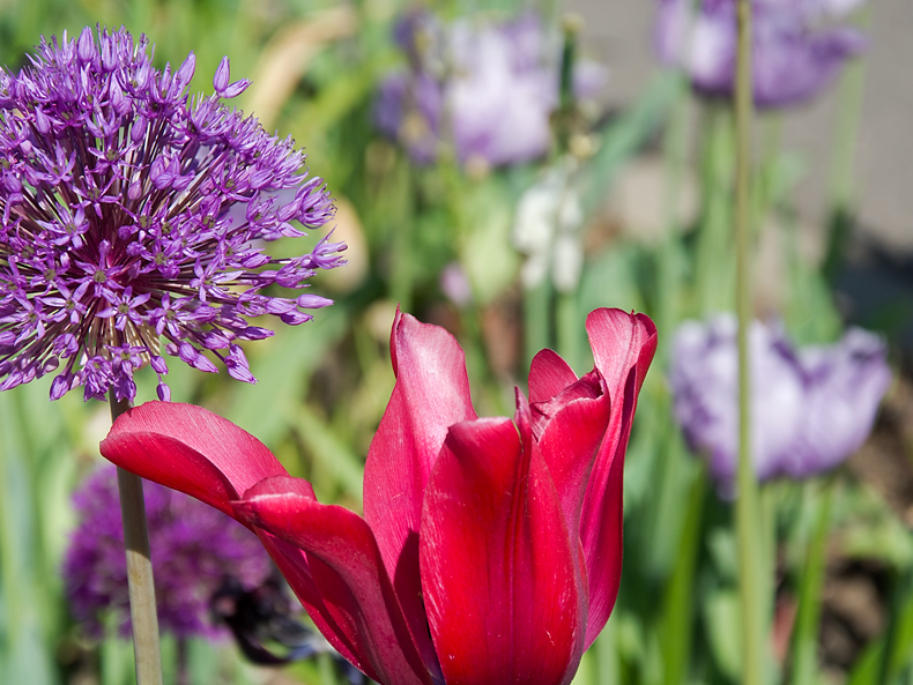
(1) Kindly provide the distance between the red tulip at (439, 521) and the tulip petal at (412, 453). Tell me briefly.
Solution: distance from the red tulip at (439, 521) to the tulip petal at (412, 453) is roughly 2.6 centimetres
